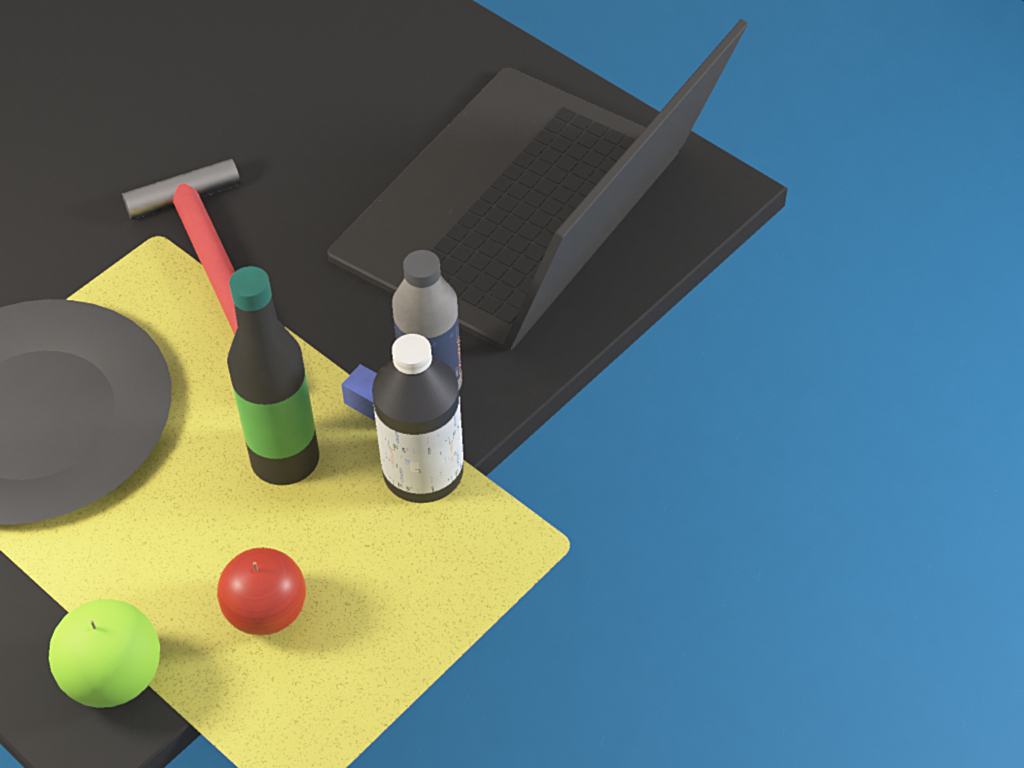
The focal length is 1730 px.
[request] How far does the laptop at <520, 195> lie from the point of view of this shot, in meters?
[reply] About 1.7 metres
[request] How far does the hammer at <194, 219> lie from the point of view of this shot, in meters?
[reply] About 1.6 metres
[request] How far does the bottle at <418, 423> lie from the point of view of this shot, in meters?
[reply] About 1.4 metres
